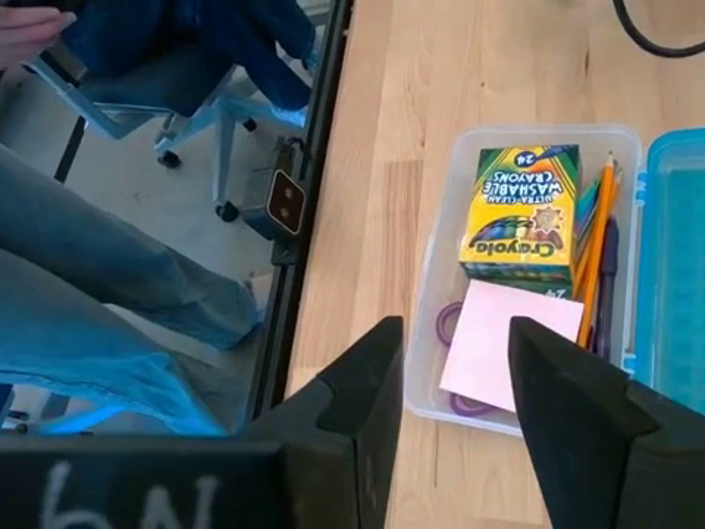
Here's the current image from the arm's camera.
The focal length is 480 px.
[request] The purple scissors at (456,326), left of the hand or right of it?
[reply] Right, I think.
[request] Does the yellow-green crayon box at (522,209) lie closer than 9.1 cm to the tips of the claw?
[reply] no
[request] What's the spacing between the jaw tips and the orange pencil at (599,221)?
[reply] About 25 cm.
[request] Can you tell how far the purple scissors at (456,326) is from the camera?
[reply] I'd estimate 32 cm.
[request] How far does the hand have to reach forward to get level with the pink notepad at (483,341)?
[reply] Approximately 18 cm.
[request] Which way is the pink notepad at (483,341) from the gripper, left or right?
[reply] From what I can see, right.
